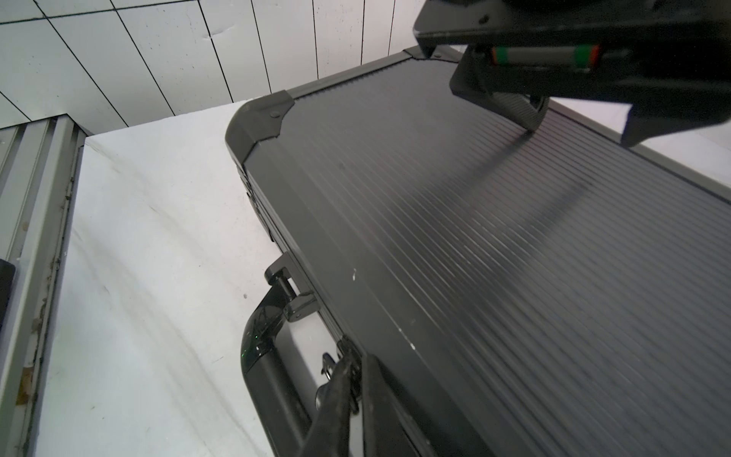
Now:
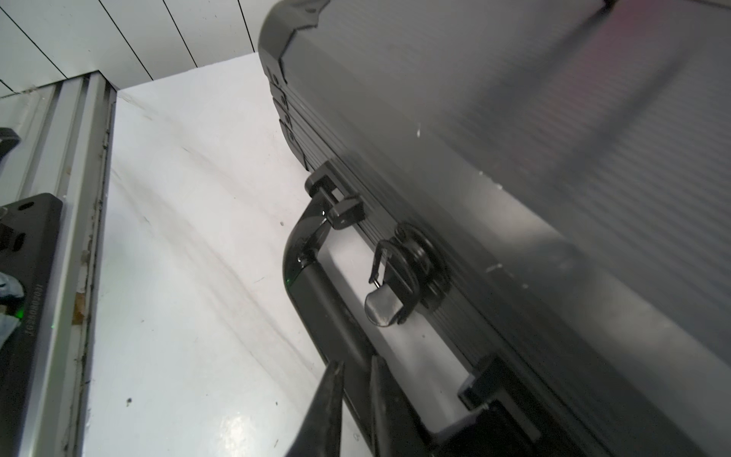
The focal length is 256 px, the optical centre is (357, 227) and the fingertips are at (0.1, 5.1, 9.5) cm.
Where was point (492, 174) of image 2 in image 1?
[408, 333]
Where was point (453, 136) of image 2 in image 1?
[380, 287]
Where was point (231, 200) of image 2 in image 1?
[196, 268]
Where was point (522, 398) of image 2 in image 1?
out of view
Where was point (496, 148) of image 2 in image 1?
[414, 299]
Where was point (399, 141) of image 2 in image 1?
[337, 278]
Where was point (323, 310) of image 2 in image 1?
[277, 403]
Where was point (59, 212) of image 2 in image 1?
[10, 278]
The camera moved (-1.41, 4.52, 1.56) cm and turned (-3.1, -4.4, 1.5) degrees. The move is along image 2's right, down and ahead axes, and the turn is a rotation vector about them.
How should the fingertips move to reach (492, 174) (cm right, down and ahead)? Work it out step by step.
Match in image 1: (408, 333)
Lens distortion: small, but non-square pixels can throw off triangulation
Depth by eye: about 7.6 cm
Right of the camera = (x - centre x) * depth / focal length = (492 - 357) * 7.6 / 256 = 4.0 cm
Down from the camera = (y - centre y) * depth / focal length = (174 - 227) * 7.6 / 256 = -1.6 cm
Offset = (right, down, depth) - fingertips = (4.0, -1.6, 7.6) - (0.1, 5.1, 9.5) = (3.9, -6.7, -1.9) cm
Between the fingers? no
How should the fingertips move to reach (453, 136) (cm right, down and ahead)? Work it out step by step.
Match in image 1: (380, 287)
Lens distortion: small
Without the rotation = (380, 287) rotated by (3.1, 4.4, -1.5) degrees = (401, 272)
Parallax in y = 272 - 136 = 136 px
Pixels from centre = 272 - 227 = 45 px
Depth = (focal length * move down - pixels from centre * move ahead) / parallax = (256 * 4.52 - 45 * 1.56) / 136 = (1157.12 - 70.2) / 136 = 1086.92 / 136 = 8.0 cm
Right of the camera = (x - centre x) * depth / focal length = (453 - 357) * 8.0 / 256 = 3.0 cm
Down from the camera = (y - centre y) * depth / focal length = (136 - 227) * 8.0 / 256 = -2.8 cm
Offset = (right, down, depth) - fingertips = (3.0, -2.8, 8.0) - (0.1, 5.1, 9.5) = (2.9, -7.9, -1.5) cm
Between the fingers? no
